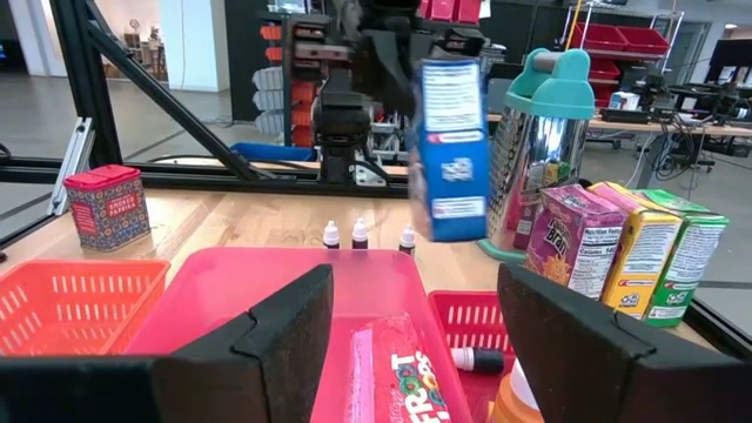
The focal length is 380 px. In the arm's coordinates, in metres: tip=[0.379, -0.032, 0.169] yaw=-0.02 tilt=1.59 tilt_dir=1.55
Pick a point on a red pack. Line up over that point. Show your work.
Red pack: pixel (395, 394)
Where the gripper would land: (402, 394)
Offset right in the picture ~ -0.002 m
Offset up in the picture ~ 0.000 m
Picture right, in the arm's axes = (cos(yaw), sin(yaw)) = (cos(-0.02), sin(-0.02)) = (1.000, -0.020)
Picture up, in the arm's axes = (-sin(yaw), cos(yaw)) = (0.020, 1.000)
Move = offset right * picture right + offset up * picture up = -0.002 * (1.000, -0.020) + 0.000 * (0.020, 1.000) = (-0.002, 0.000) m
Goal = tip + move = (0.379, -0.032) + (-0.002, 0.000) = (0.377, -0.032) m
Length of the move = sqrt((-0.002)**2 + 0.000**2) = 0.002 m
Lined up already (within 0.02 m)? 0.002 < 0.02, so yes
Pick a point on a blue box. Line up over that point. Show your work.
Blue box: pixel (450, 192)
Where the gripper would land: (402, 394)
Offset right in the picture ~ 0.037 m
Offset up in the picture ~ 0.144 m
Picture right, in the arm's axes = (cos(yaw), sin(yaw)) = (cos(-0.02), sin(-0.02)) = (1.000, -0.020)
Picture up, in the arm's axes = (-sin(yaw), cos(yaw)) = (0.020, 1.000)
Move = offset right * picture right + offset up * picture up = 0.037 * (1.000, -0.020) + 0.144 * (0.020, 1.000) = (0.040, 0.143) m
Goal = tip + move = (0.379, -0.032) + (0.040, 0.143) = (0.419, 0.111) m
Length of the move = sqrt(0.040**2 + 0.143**2) = 0.148 m
Lined up already (within 0.02 m)? 0.148 >= 0.02, so no
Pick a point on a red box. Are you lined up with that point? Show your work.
Red box: pixel (106, 189)
Where the gripper would land: (402, 394)
Offset right in the picture ~ -0.302 m
Offset up in the picture ~ 0.294 m
Picture right, in the arm's axes = (cos(yaw), sin(yaw)) = (cos(-0.02), sin(-0.02)) = (1.000, -0.020)
Picture up, in the arm's axes = (-sin(yaw), cos(yaw)) = (0.020, 1.000)
Move = offset right * picture right + offset up * picture up = -0.302 * (1.000, -0.020) + 0.294 * (0.020, 1.000) = (-0.296, 0.300) m
Goal = tip + move = (0.379, -0.032) + (-0.296, 0.300) = (0.083, 0.268) m
Length of the move = sqrt((-0.296)**2 + 0.300**2) = 0.421 m
Lined up (within 0.02 m)? 0.421 >= 0.02, so no
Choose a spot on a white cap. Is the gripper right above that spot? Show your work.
White cap: pixel (358, 229)
Where the gripper would land: (402, 394)
Offset right in the picture ~ -0.026 m
Offset up in the picture ~ 0.308 m
Picture right, in the arm's axes = (cos(yaw), sin(yaw)) = (cos(-0.02), sin(-0.02)) = (1.000, -0.020)
Picture up, in the arm's axes = (-sin(yaw), cos(yaw)) = (0.020, 1.000)
Move = offset right * picture right + offset up * picture up = -0.026 * (1.000, -0.020) + 0.308 * (0.020, 1.000) = (-0.020, 0.309) m
Goal = tip + move = (0.379, -0.032) + (-0.020, 0.309) = (0.359, 0.277) m
Length of the move = sqrt((-0.020)**2 + 0.309**2) = 0.310 m
Lined up (within 0.02 m)? 0.310 >= 0.02, so no
